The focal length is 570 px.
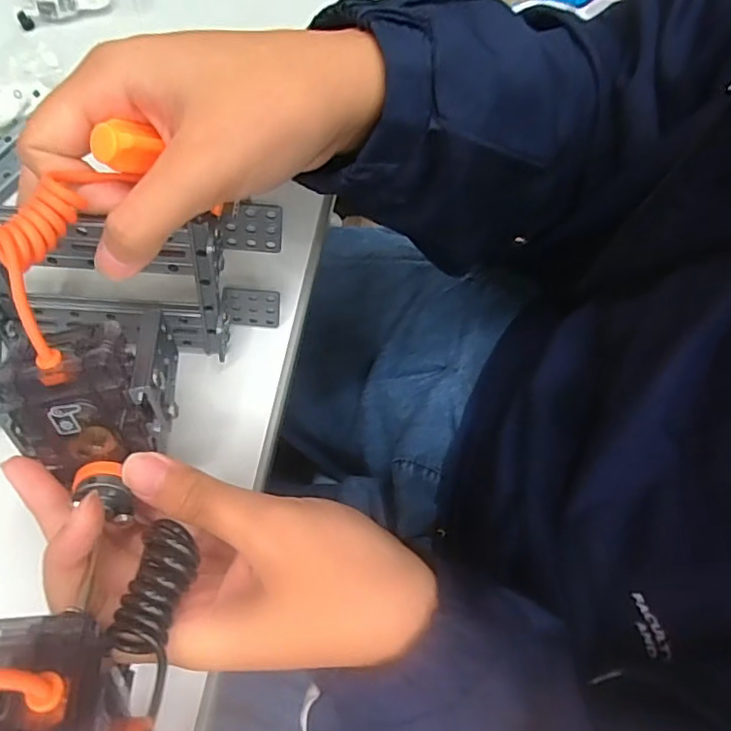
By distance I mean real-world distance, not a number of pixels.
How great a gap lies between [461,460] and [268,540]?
9.27 inches

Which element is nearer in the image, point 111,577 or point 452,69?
point 111,577

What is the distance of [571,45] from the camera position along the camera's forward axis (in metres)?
0.29

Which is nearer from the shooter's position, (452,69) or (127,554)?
(127,554)

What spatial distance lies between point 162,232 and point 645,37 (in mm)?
254

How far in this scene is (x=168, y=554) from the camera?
0.16m

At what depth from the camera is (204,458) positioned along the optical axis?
0.814ft

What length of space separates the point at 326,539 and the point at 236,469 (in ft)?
0.25

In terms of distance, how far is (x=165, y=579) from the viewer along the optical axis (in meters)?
0.16

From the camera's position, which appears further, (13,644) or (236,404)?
(236,404)

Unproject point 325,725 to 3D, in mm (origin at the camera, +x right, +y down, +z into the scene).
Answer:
(-17, 142, 221)

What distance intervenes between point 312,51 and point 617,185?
0.537 feet

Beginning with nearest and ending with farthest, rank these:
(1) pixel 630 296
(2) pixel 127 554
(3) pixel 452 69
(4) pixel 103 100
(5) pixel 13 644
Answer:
1. (5) pixel 13 644
2. (4) pixel 103 100
3. (2) pixel 127 554
4. (3) pixel 452 69
5. (1) pixel 630 296

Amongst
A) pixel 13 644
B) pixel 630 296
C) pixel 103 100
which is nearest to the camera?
pixel 13 644

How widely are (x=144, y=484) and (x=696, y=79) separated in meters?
0.28

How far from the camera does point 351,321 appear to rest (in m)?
0.46

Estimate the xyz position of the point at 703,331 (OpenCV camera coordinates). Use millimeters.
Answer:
(130, -13, 246)

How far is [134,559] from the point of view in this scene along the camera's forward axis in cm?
19.8

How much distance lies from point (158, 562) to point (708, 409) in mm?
208

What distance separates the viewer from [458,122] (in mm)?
229

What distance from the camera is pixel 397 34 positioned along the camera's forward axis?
210mm

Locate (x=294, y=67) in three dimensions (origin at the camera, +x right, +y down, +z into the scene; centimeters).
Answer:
(-2.5, -9.8, 18.8)

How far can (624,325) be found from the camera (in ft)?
0.97
